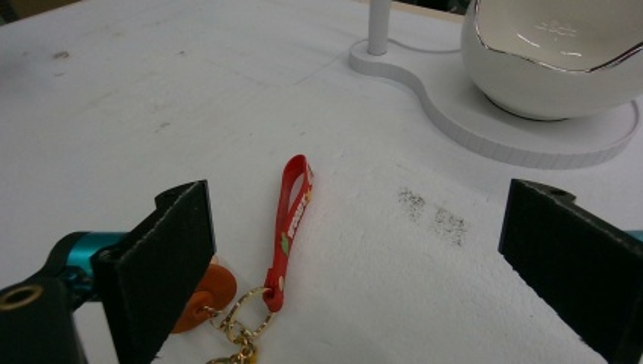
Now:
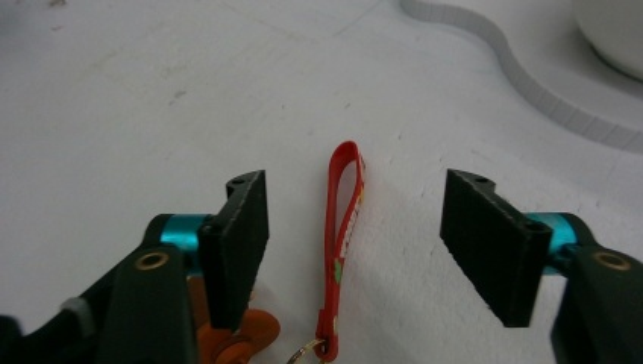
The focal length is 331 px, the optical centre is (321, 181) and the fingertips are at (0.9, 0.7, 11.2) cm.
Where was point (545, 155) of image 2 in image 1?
[451, 167]
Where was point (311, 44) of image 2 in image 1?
[276, 90]
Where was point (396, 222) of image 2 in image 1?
[336, 215]
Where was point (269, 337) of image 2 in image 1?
[228, 293]
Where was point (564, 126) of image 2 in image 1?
[466, 147]
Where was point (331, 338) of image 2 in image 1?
[277, 291]
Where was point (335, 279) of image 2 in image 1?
[282, 248]
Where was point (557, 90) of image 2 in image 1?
[458, 121]
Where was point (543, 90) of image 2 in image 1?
[449, 121]
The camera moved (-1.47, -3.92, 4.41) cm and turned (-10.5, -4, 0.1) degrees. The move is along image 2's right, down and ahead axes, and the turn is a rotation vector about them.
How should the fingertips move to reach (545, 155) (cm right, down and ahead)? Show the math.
In image 1: (451, 167)
Lens distortion: small
Corrected for the turn = (451, 167) rotated by (10.5, 4, -0.1) degrees = (482, 103)
Disparity in x = 482 − 545 = -63 px
Pixels from centre = 482 − 321 = 161 px
Depth = (focal length × move right − pixels from centre × move ahead) / disparity = (331 × (-1.47) − 161 × 4.41) / (-63) = (-486.57 − 710.01) / (-63) = -1196.58 / (-63) = 19.0 cm
Right of the camera = (x − centre x) × depth / focal length = (545 − 321) × 19.0 / 331 = 12.9 cm
Down from the camera = (y − centre y) × depth / focal length = (155 − 181) × 19.0 / 331 = -1.5 cm
From the fingertips = (right, down, depth) − fingertips = (12.9, -1.5, 19.0) − (0.9, 0.7, 11.2) = (12.0, -2.2, 7.8) cm
Between the fingers? no
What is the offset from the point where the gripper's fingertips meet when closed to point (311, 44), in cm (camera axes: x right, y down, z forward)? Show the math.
In image 1: (276, 90)
Lens distortion: small
Corrected for the turn = (276, 90) rotated by (10.5, 4, -0.1) degrees = (297, 21)
Disparity in y = 21 − 44 = -23 px
Pixels from centre = 21 − 181 = -160 px
Depth = (focal length × move down − pixels from centre × move ahead) / disparity = (331 × (-3.92) − (-160) × 4.41) / (-23) = (-1297.52 − (-705.6)) / (-23) = -591.92 / (-23) = 25.7 cm
Right of the camera = (x − centre x) × depth / focal length = (311 − 321) × 25.7 / 331 = -0.8 cm
Down from the camera = (y − centre y) × depth / focal length = (44 − 181) × 25.7 / 331 = -10.6 cm
From the fingertips = (right, down, depth) − fingertips = (-0.8, -10.6, 25.7) − (0.9, 0.7, 11.2) = (-1.7, -11.3, 14.5) cm
Between the fingers? no
